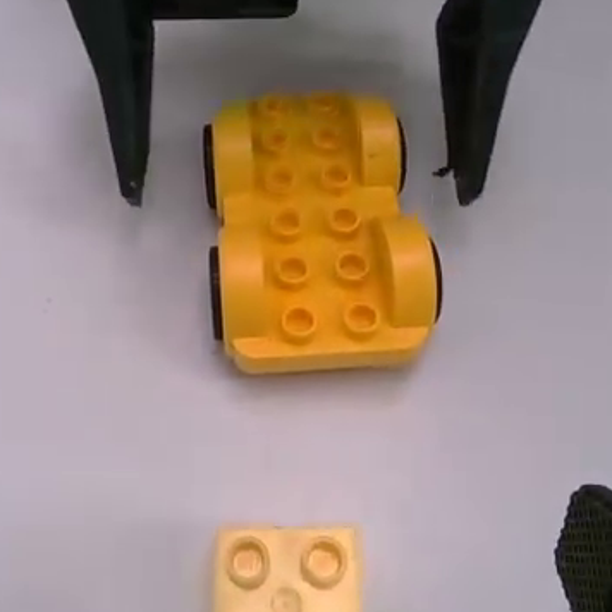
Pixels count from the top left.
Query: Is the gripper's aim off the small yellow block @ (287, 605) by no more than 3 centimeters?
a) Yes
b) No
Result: b)
